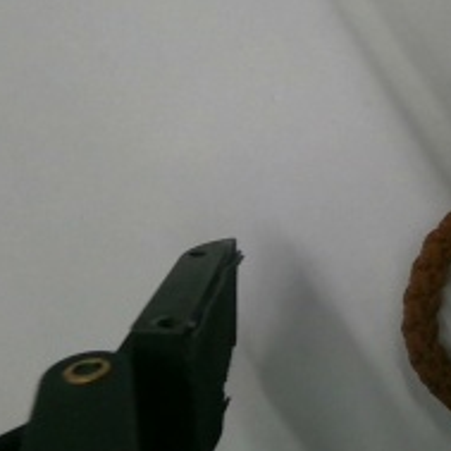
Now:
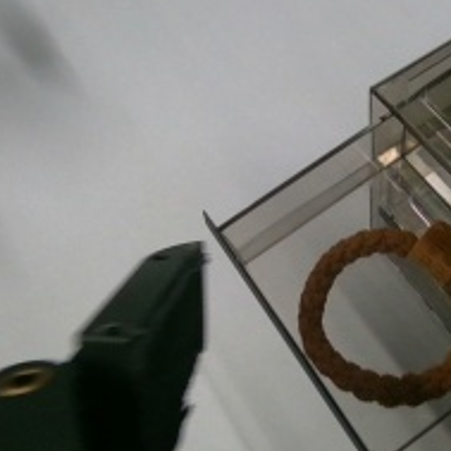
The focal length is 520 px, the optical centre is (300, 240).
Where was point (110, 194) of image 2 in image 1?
out of view
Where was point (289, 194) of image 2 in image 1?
moved
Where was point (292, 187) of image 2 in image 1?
moved
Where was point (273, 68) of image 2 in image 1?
out of view
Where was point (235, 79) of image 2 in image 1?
out of view
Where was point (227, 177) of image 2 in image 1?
out of view
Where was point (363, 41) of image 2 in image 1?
out of view
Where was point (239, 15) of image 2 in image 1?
out of view
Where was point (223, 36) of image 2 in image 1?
out of view
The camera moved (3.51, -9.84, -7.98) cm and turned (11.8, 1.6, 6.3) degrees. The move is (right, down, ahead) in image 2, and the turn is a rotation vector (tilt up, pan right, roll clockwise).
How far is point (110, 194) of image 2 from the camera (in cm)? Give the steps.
Match in image 1: out of view, so can't triangulate
Depth ≈ 27.2 cm
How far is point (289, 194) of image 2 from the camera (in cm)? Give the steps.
Match in image 1: it moved, so can't triangulate
Depth ≈ 14.7 cm
